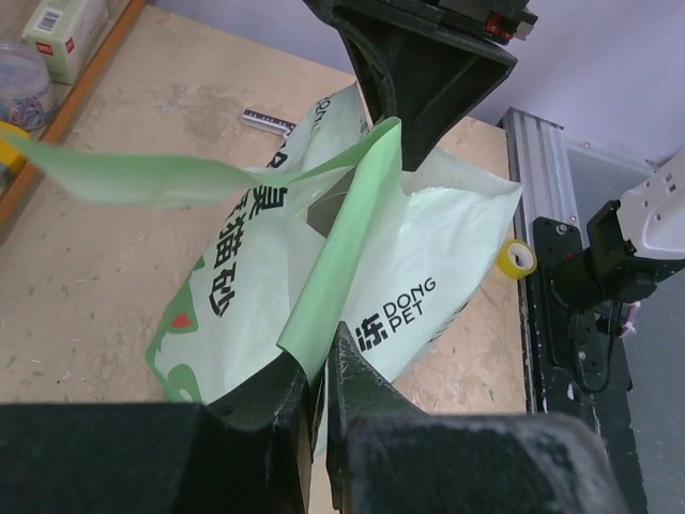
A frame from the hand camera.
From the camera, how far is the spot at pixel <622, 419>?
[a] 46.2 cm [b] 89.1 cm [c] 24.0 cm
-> a
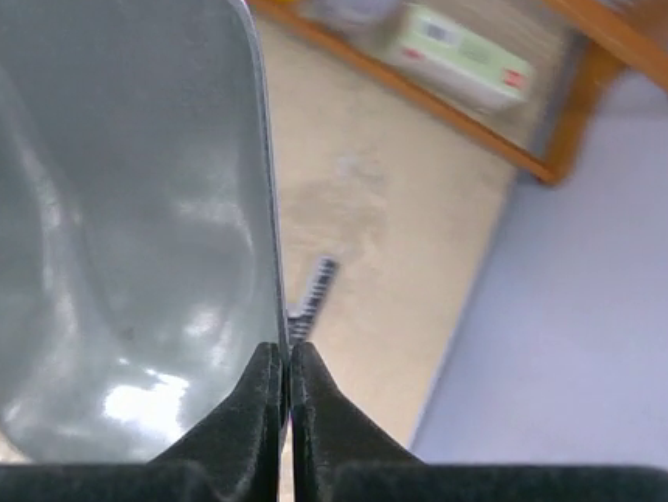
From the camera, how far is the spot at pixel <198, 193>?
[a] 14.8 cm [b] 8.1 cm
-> a
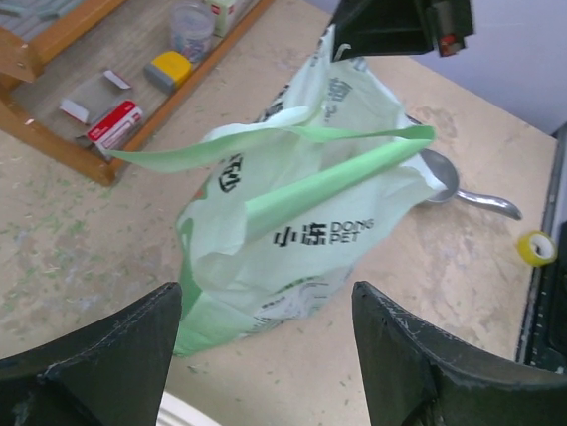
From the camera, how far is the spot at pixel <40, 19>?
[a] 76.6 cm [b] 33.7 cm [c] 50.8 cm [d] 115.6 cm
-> b
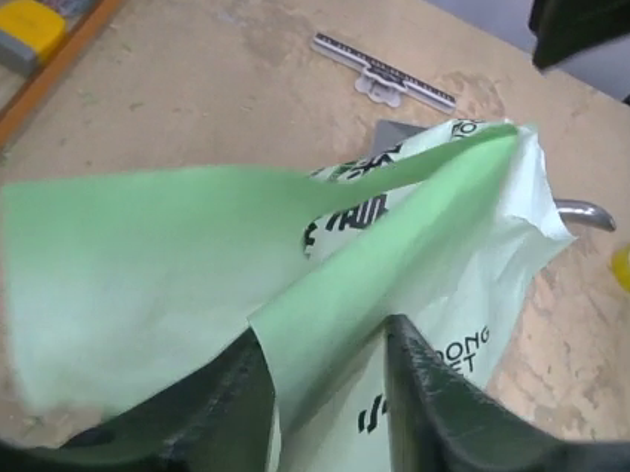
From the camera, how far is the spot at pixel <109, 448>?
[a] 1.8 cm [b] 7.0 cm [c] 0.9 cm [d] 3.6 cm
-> b
